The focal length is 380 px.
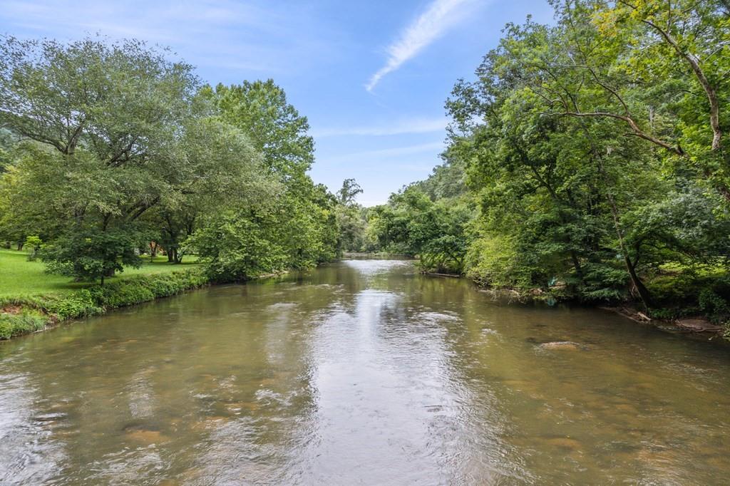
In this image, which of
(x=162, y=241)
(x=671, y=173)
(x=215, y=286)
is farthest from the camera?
(x=162, y=241)

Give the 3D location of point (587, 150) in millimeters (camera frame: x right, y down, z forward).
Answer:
(8491, -3530, 14711)

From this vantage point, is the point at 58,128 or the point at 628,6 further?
the point at 58,128

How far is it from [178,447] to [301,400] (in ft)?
7.55

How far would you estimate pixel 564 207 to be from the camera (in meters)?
15.7

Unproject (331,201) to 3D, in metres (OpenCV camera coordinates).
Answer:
(-5.21, -6.42, 59.22)

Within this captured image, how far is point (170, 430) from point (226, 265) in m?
20.8

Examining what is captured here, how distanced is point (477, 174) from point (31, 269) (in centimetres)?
2178

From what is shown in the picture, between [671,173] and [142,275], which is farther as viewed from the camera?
[142,275]

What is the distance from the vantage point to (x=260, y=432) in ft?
19.5

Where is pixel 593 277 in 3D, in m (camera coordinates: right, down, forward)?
(9.27, 1.40, 15.62)

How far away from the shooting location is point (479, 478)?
475cm

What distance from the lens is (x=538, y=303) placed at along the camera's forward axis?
17.9 metres

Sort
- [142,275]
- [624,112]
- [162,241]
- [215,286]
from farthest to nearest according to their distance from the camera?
1. [162,241]
2. [215,286]
3. [142,275]
4. [624,112]

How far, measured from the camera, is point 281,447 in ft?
18.1

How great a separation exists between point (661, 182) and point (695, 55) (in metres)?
6.43

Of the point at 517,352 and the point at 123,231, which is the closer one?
the point at 517,352

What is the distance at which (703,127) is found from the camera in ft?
28.6

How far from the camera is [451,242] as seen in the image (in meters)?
32.6

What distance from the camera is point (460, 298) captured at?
20094 mm

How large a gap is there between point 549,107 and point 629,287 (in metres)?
7.86

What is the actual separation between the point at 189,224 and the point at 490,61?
27134mm

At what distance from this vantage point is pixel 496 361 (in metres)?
9.45
